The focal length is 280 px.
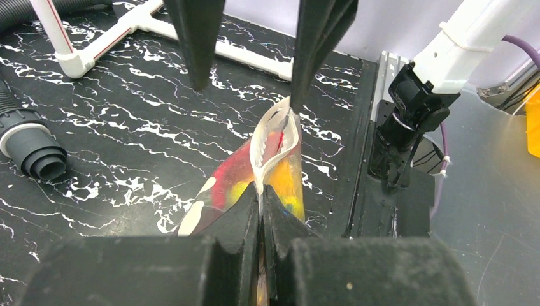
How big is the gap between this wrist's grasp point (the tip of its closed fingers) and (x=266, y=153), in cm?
1.9

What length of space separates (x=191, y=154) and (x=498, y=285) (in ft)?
1.590

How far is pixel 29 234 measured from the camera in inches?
12.91

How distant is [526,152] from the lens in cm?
55.7

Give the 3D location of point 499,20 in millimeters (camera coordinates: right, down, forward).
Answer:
(262, -151, 304)

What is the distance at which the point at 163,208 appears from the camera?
14.71 inches

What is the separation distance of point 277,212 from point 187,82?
476 millimetres

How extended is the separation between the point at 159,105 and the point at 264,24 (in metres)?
0.370

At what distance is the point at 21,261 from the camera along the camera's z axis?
311 millimetres

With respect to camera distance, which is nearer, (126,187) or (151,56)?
(126,187)

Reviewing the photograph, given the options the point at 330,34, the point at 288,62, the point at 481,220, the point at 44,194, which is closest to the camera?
the point at 330,34

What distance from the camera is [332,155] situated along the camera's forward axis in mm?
476

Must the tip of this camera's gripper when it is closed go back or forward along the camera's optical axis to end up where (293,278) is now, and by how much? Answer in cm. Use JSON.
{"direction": "back", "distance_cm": 11.6}

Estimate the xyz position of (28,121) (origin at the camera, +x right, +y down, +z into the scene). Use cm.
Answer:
(-31.1, -4.5, 35.7)

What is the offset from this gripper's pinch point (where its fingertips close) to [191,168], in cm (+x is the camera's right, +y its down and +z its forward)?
(-10.8, 0.2, 26.7)

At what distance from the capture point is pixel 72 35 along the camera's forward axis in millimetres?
551

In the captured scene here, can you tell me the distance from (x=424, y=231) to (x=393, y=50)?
46.8 cm

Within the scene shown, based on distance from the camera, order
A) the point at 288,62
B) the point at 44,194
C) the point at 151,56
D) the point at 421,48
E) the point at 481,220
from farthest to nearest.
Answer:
the point at 421,48
the point at 288,62
the point at 151,56
the point at 481,220
the point at 44,194

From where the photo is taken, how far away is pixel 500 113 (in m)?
0.621

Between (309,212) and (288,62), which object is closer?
(309,212)

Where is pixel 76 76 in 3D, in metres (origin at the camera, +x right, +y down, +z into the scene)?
(-0.330, -0.139, 0.476)

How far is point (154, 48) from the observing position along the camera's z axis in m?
0.567

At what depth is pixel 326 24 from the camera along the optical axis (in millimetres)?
154

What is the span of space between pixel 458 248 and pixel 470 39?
0.294m

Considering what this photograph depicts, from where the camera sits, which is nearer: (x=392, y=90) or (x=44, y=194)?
(x=44, y=194)

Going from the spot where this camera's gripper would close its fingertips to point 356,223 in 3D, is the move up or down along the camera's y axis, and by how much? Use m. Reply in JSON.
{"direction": "down", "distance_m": 0.083}

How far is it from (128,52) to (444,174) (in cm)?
64.4
